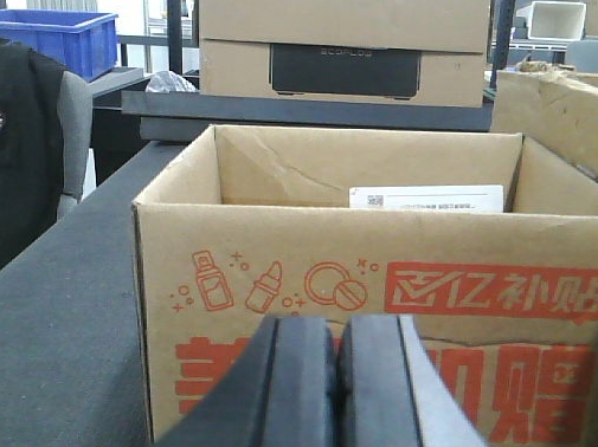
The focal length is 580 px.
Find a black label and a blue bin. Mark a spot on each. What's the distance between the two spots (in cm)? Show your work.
Black label: at (345, 72), depth ~ 103.0 cm
Blue bin: at (55, 37), depth ~ 153.2 cm
Difference in the image plane ~ 76.1 cm
Depth difference = 153.2 - 103.0 = 50.2 cm
Total distance = sqrt(difference in the image plane**2 + depth difference**2) = sqrt(76.1**2 + 50.2**2) = 91.2 cm
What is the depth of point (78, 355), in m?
0.41
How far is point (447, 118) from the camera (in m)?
0.98
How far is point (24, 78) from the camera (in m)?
1.08
